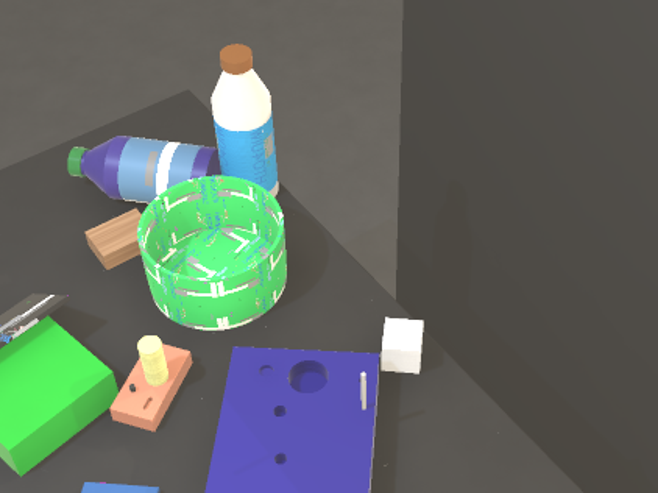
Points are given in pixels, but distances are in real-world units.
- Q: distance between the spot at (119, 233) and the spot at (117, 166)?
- Approx. 6.8 centimetres.
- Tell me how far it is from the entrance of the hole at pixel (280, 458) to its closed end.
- Approx. 1.1 centimetres.
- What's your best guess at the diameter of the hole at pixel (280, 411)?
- Approx. 1.1 centimetres.
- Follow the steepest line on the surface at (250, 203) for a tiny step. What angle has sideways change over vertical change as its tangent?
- Approx. 0 deg.
